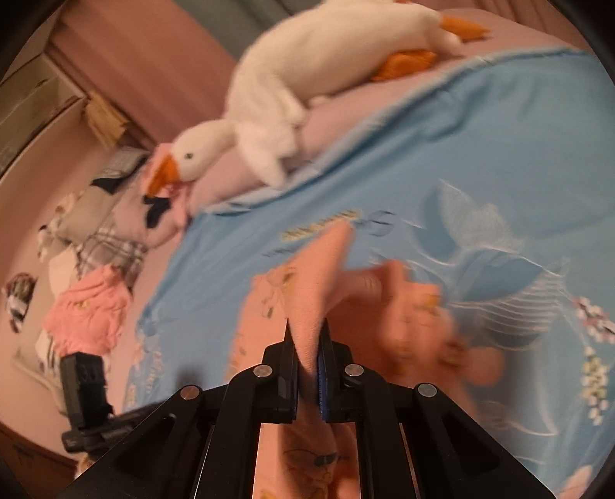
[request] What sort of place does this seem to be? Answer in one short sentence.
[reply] It looks like a bedroom, with a bed in view.
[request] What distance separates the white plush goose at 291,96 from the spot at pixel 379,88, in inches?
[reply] About 6.0 inches apart.
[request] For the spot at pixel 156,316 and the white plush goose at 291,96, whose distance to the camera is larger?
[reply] the spot at pixel 156,316
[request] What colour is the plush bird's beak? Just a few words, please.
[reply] Orange.
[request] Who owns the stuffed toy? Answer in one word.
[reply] Unknown
